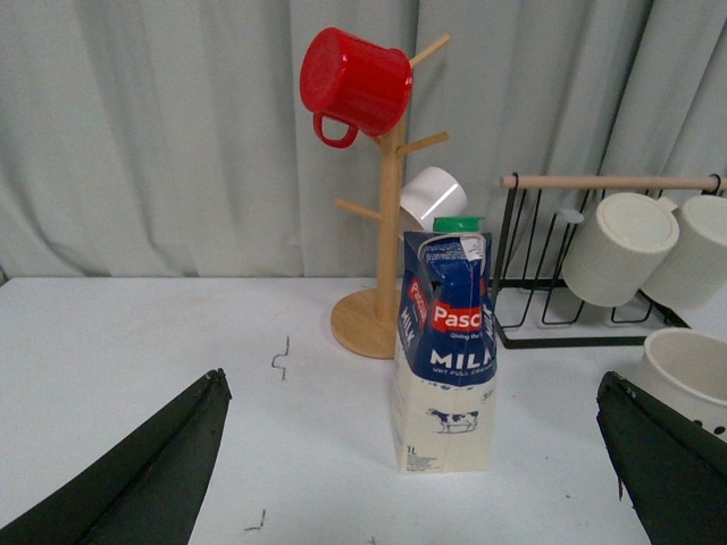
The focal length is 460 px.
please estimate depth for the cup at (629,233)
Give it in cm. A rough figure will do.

Along the camera's viewing axis, the cup at (629,233) is 42 cm out.

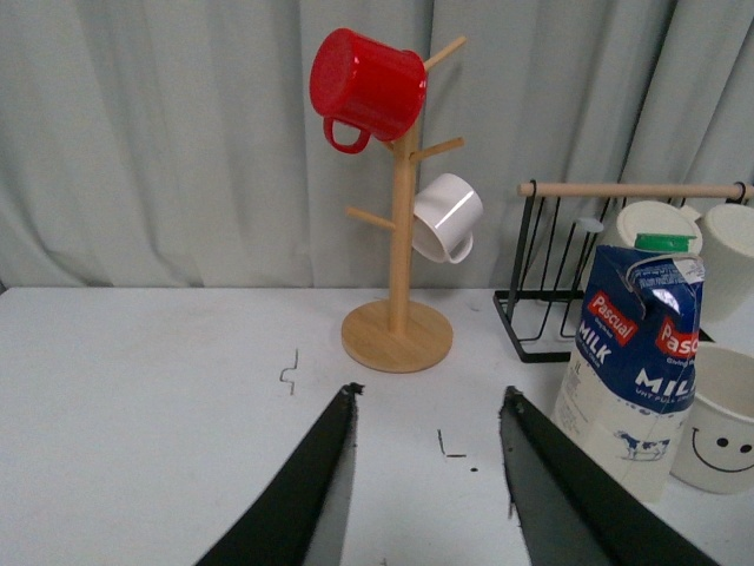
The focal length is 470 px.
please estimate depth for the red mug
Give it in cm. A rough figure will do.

Along the camera's viewing axis, the red mug is 34 cm out.

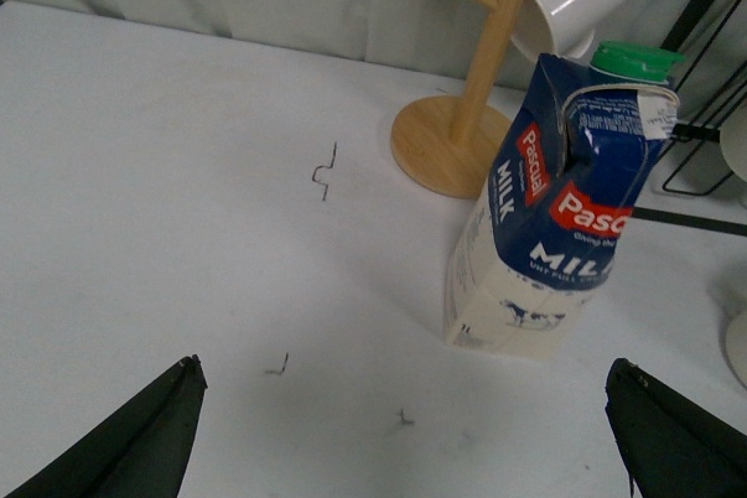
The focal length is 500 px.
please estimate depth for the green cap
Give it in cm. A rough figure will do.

Along the camera's viewing axis, the green cap is 20 cm out.

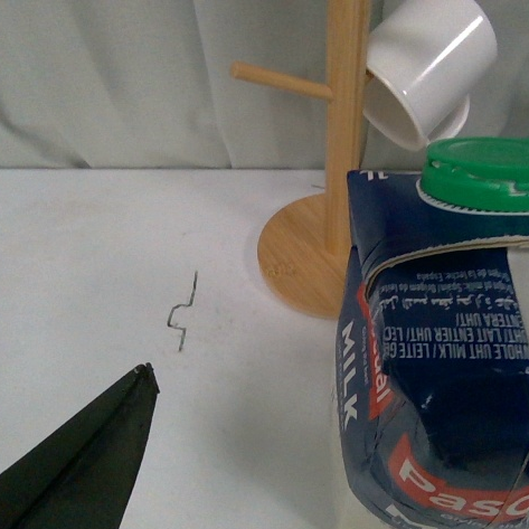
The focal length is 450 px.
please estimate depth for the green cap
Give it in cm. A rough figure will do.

Along the camera's viewing axis, the green cap is 9 cm out.

